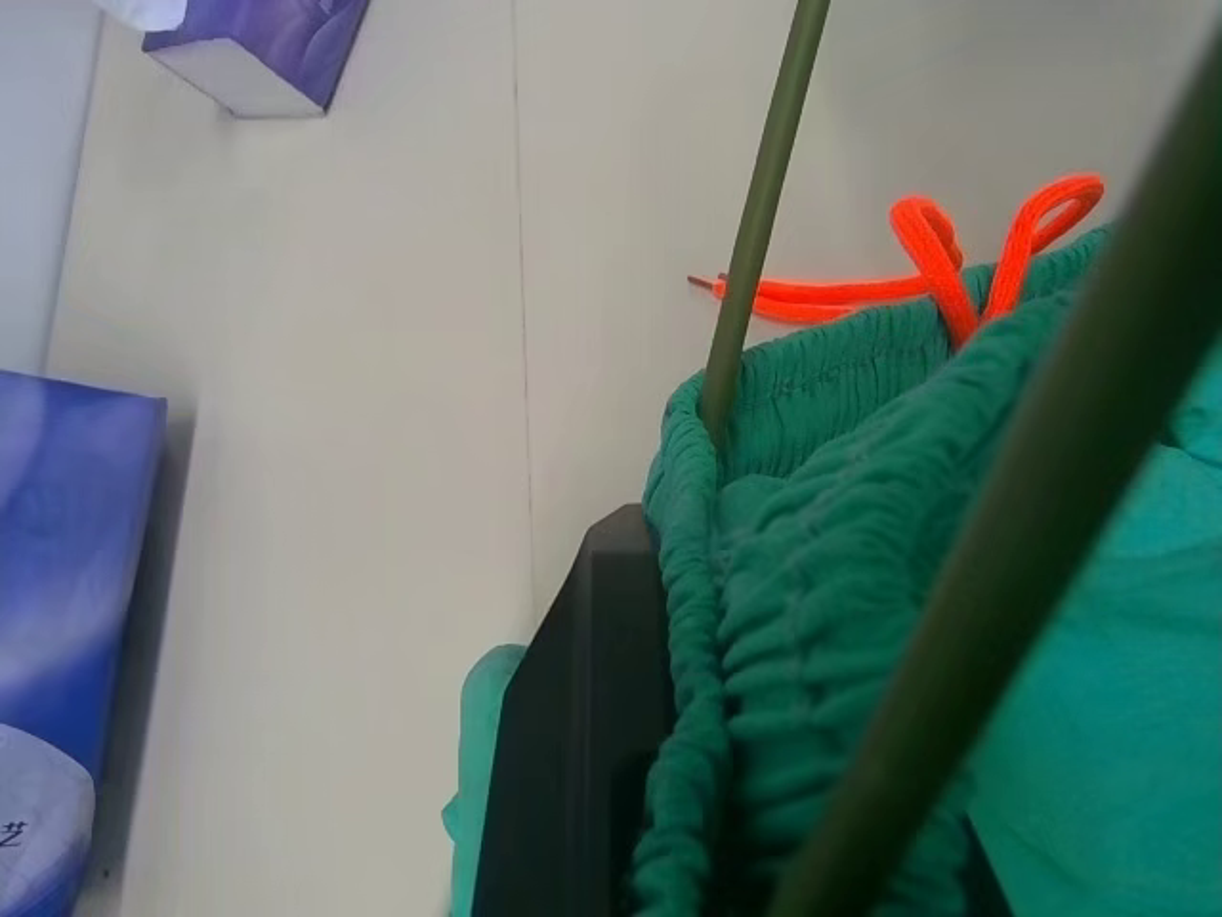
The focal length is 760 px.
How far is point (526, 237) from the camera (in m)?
0.308
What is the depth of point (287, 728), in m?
0.308
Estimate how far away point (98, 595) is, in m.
0.323
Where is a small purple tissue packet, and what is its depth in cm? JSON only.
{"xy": [270, 58], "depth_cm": 35.9}
